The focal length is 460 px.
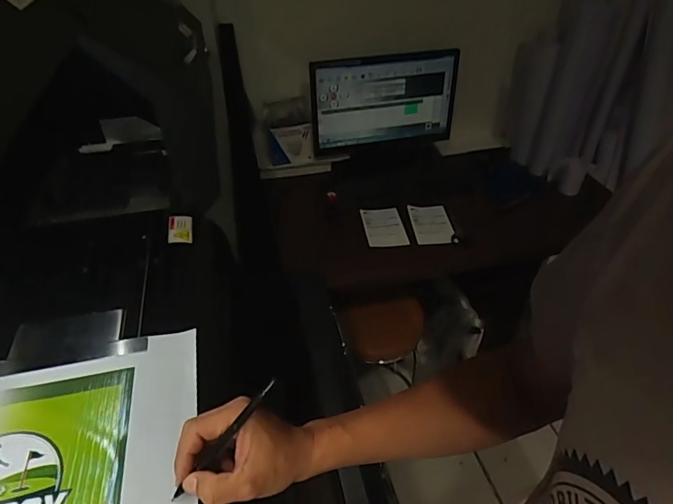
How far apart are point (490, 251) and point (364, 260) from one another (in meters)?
0.356

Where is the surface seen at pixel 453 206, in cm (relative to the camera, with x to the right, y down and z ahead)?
(33.2, -12.8, 131.6)

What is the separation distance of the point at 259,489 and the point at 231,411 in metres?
0.071

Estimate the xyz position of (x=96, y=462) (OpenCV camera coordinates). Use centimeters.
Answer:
(-22.7, 19.9, 43.9)

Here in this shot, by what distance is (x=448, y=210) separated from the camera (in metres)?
1.306

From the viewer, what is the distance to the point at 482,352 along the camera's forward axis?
1.627 metres

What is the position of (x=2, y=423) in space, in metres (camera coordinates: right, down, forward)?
(-0.334, 0.172, 0.465)

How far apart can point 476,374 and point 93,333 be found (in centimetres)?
135.8

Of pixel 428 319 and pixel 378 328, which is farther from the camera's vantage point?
pixel 428 319

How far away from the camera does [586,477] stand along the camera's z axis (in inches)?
10.17

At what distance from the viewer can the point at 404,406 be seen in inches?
18.50

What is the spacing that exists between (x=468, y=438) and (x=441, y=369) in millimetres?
1221

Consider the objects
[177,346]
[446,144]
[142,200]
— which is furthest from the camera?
[446,144]

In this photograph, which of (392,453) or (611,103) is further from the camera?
(611,103)

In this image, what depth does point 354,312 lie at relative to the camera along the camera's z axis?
1250 millimetres

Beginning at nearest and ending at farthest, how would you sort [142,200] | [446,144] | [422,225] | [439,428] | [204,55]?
1. [439,428]
2. [142,200]
3. [204,55]
4. [422,225]
5. [446,144]

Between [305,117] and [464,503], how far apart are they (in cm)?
127.6

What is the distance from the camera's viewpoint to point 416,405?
47.1cm

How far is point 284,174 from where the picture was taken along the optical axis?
4.758ft

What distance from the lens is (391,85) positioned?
1.331m

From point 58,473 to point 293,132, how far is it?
3.511 ft

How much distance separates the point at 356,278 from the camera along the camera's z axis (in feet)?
3.666

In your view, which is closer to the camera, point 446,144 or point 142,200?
point 142,200
